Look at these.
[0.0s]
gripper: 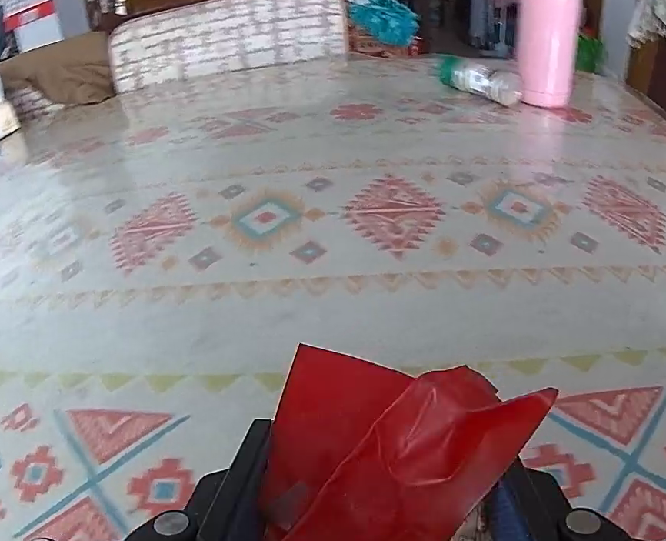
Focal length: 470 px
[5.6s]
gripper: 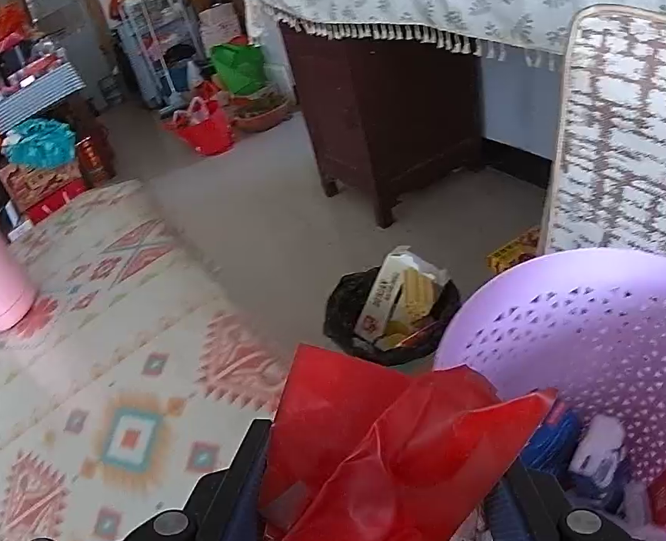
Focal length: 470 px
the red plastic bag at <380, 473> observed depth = 0.09m
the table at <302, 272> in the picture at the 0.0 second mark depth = 0.29m
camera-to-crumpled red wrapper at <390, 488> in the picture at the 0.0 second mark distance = 0.09m
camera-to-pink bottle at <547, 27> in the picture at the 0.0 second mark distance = 0.43m
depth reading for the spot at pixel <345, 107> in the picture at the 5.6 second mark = 1.41m
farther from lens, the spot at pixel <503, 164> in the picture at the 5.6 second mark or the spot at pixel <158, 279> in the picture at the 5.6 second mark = the spot at pixel <503, 164> in the picture at the 5.6 second mark
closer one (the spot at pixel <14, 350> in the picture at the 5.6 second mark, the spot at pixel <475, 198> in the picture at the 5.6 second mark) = the spot at pixel <14, 350> in the picture at the 5.6 second mark
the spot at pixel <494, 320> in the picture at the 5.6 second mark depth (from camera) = 0.27m
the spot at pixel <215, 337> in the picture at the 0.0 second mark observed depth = 0.26m
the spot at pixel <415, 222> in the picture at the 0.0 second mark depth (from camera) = 0.32m
